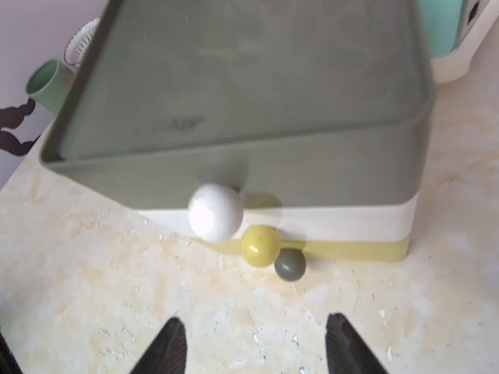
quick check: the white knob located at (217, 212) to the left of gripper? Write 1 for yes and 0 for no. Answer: 1
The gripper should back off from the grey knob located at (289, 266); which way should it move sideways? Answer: Left.
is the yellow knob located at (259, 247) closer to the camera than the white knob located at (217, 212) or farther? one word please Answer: Farther.
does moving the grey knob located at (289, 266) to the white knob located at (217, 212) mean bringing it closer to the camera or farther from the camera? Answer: Closer.
